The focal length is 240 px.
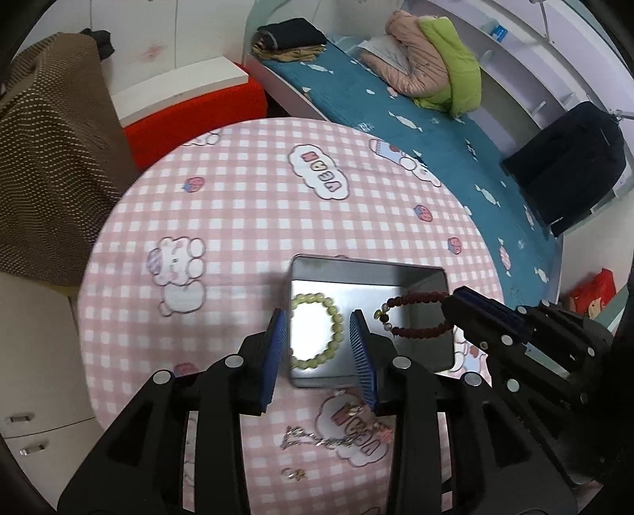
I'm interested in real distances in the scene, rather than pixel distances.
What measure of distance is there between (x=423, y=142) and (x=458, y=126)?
50.6cm

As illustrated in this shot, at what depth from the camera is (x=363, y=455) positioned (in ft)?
0.595

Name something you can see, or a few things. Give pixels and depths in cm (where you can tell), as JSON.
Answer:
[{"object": "brown covered chair", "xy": [48, 159]}, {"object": "bed", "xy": [436, 131], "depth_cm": 97.4}, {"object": "small earring", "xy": [295, 473]}, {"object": "pale green bead bracelet", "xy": [335, 317]}, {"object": "silver chain necklace", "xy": [317, 440]}, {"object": "grey metal tin", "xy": [369, 269], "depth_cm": 20.2}]

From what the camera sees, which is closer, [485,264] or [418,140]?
[485,264]

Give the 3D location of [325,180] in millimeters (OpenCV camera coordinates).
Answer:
(9, -93, 292)

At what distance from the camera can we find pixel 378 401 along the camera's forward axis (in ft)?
0.211

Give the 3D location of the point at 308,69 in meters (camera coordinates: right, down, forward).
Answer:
(-0.046, -0.869, 0.897)

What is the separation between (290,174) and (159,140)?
0.874m

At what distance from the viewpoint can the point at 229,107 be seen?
0.883 meters

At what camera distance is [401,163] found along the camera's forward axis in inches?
13.63

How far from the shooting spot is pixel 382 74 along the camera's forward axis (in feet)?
3.358

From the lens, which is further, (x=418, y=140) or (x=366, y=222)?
(x=418, y=140)

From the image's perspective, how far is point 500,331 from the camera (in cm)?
9.8

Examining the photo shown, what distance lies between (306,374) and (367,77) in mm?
1358

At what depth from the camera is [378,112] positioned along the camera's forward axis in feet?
2.892

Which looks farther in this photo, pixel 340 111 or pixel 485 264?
pixel 340 111

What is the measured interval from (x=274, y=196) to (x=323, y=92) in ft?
2.730

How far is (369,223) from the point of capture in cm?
28.4
